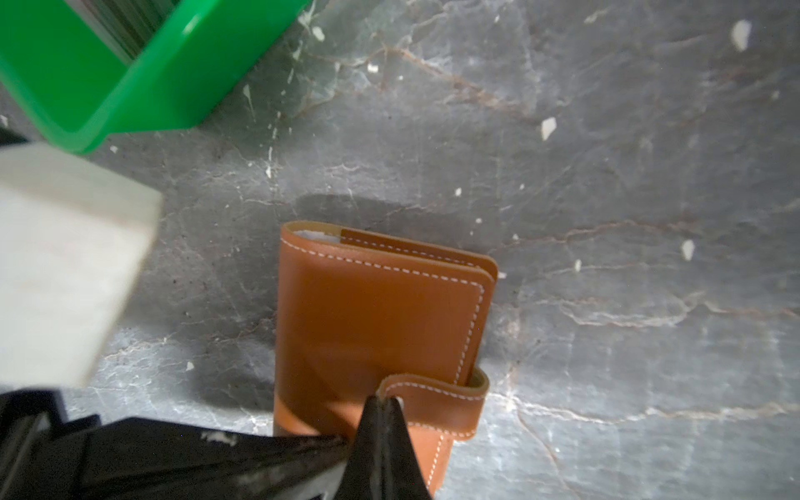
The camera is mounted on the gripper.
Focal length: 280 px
[request] Which is nearer to the fingertips of the gripper, the snap strap @ (436,406) or the green tray @ (129,86)?
[reply] the snap strap
